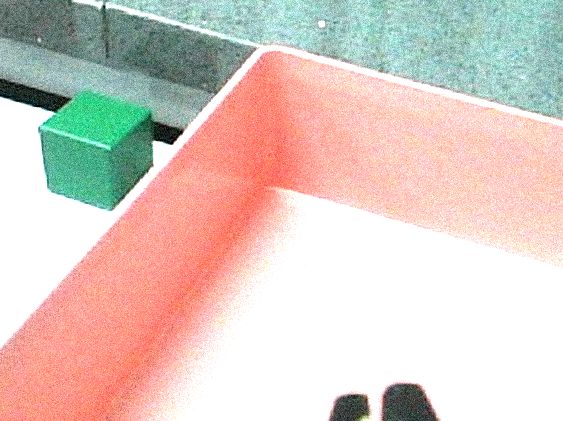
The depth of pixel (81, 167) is 55.2 cm.
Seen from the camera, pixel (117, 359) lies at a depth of 43.3 cm.
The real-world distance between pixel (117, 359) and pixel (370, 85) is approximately 21.3 cm.
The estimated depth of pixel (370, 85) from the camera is 51.9 cm.
